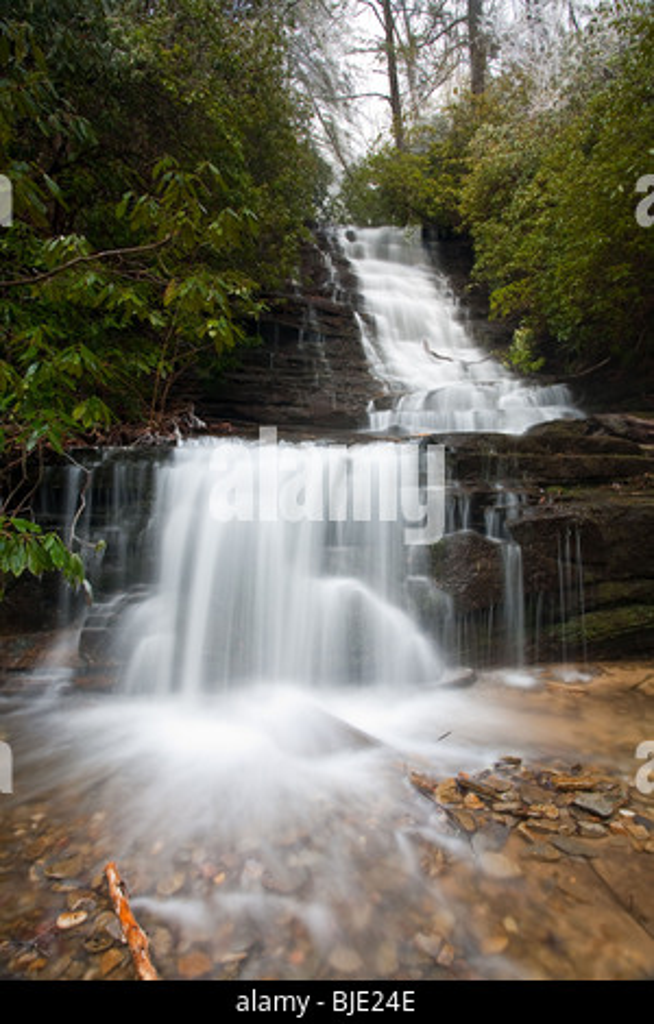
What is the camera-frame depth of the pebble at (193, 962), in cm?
154.4
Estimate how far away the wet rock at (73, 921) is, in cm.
168.5
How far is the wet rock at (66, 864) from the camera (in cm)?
192.5
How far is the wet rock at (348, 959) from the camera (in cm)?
156.1
